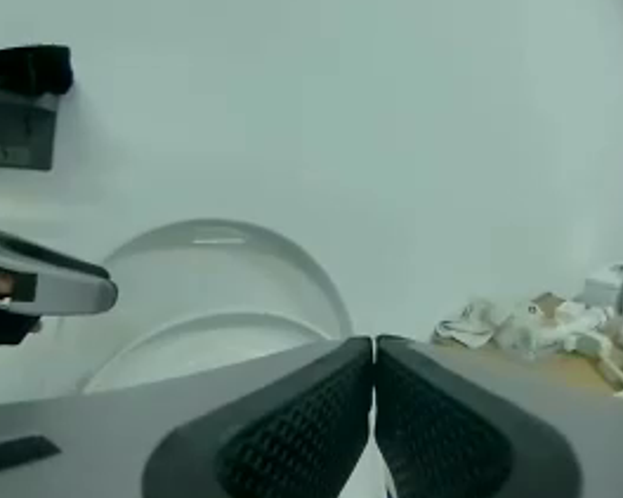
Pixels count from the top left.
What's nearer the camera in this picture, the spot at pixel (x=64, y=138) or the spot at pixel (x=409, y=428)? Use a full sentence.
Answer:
In the depth comparison of the spot at pixel (x=64, y=138) and the spot at pixel (x=409, y=428), the closer one is the spot at pixel (x=409, y=428).
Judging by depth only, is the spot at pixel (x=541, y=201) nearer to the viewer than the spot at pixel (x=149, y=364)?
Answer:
no
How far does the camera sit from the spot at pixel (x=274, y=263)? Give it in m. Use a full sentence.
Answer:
The spot at pixel (x=274, y=263) appears at a camera distance of 0.448m.
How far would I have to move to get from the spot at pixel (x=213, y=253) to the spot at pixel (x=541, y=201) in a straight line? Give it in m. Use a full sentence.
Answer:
The distance from the spot at pixel (x=213, y=253) to the spot at pixel (x=541, y=201) is 1.010m.
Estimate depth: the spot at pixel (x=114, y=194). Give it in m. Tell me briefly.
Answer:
The spot at pixel (x=114, y=194) sits 0.500m from the camera.
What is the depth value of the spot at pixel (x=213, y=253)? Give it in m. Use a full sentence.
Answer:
The z-distance from the camera to the spot at pixel (x=213, y=253) is 0.418m.
